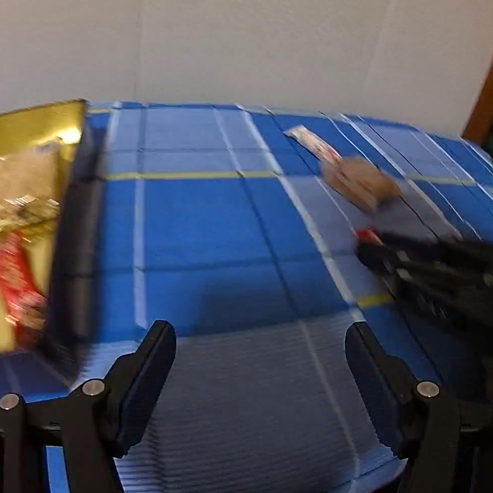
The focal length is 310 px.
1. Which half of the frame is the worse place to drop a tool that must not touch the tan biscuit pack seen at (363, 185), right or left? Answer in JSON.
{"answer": "right"}
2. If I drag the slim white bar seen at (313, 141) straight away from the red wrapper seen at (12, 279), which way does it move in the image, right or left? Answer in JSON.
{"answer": "right"}
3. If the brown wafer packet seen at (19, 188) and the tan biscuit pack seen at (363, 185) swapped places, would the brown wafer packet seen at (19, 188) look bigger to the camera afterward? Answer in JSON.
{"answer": "no"}
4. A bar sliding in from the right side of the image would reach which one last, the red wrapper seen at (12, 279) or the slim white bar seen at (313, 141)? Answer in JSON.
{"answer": "the red wrapper"}
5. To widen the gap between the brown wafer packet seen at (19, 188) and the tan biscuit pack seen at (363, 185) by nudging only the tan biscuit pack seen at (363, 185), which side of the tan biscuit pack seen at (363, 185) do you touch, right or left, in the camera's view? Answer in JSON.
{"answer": "left"}
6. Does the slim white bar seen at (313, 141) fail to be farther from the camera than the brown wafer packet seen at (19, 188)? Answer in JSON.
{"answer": "no"}
